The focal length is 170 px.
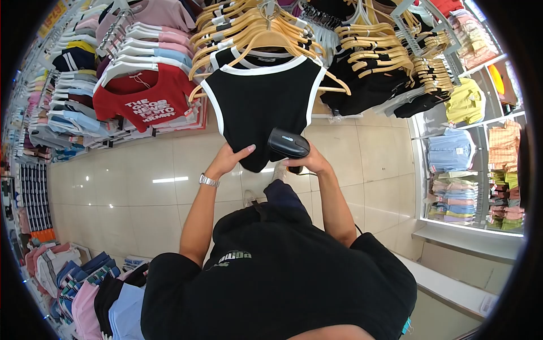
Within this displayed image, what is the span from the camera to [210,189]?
1.428ft

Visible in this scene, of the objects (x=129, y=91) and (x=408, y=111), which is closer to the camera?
(x=129, y=91)

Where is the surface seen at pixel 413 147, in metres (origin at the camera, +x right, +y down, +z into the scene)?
(1.750, -0.256, 1.482)

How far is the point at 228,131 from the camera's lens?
1.416ft

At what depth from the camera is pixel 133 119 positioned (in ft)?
1.939

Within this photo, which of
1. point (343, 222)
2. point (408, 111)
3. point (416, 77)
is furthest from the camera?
point (408, 111)

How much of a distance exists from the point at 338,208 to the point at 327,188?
63mm

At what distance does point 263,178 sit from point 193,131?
65.3 centimetres

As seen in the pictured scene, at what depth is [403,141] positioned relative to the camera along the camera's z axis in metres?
1.532

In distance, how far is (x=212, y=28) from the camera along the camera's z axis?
37.6 cm

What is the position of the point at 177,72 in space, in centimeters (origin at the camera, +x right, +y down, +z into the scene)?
(-27.5, -30.0, 43.1)

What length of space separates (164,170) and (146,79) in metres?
1.013

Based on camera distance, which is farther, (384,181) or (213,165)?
(384,181)

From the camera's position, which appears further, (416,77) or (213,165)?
(416,77)

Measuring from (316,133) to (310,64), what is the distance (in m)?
1.200

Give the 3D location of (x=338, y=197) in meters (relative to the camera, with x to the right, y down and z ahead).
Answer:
(0.194, 0.075, 0.432)

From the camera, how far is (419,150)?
141.8cm

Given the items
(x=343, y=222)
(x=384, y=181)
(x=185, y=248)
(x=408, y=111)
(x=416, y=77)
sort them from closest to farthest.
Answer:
(x=185, y=248) < (x=343, y=222) < (x=416, y=77) < (x=408, y=111) < (x=384, y=181)

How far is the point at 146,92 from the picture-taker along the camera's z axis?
0.486 meters

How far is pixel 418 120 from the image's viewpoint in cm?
140.6

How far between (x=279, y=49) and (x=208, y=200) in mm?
501

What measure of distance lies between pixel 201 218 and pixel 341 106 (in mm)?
786

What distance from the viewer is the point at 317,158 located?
41.5 centimetres
